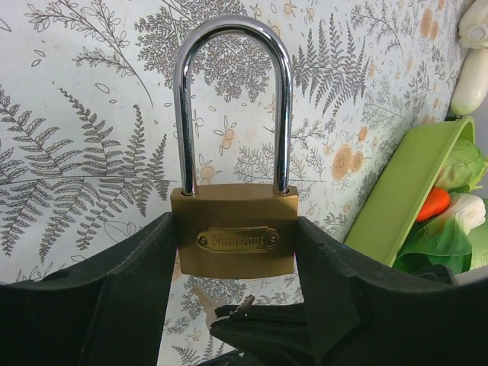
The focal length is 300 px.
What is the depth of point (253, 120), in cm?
26.2
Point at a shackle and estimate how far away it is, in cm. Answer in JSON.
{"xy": [224, 24], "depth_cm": 10.4}
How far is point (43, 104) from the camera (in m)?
0.158
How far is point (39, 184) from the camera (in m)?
0.167
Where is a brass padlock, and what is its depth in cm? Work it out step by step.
Location: (236, 228)
Opposite edges: (234, 15), (234, 277)
Apparent span = 277 − 15 = 262 px
Actual span ≈ 11.2 cm
Distance = focal length × actual span / apparent span = 300 × 11.2 / 262 = 12.8 cm
